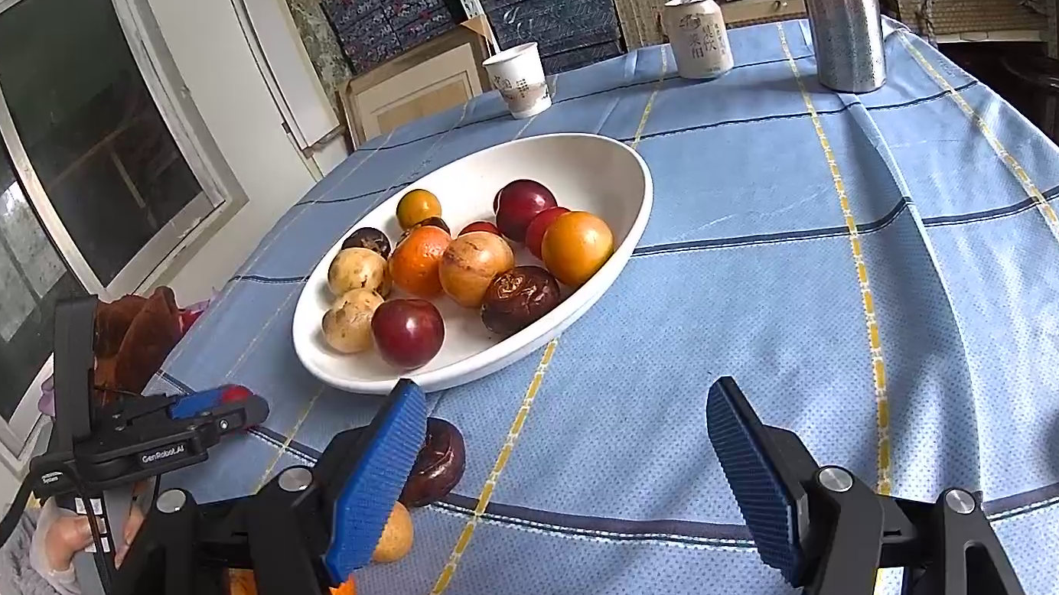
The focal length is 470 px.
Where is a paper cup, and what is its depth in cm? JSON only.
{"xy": [516, 71], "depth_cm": 53.6}
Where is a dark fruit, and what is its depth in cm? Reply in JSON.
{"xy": [520, 295], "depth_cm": 23.0}
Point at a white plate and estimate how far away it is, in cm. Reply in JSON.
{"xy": [597, 174], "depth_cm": 33.1}
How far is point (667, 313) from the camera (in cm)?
23.2
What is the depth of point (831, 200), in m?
0.251
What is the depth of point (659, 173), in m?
0.345
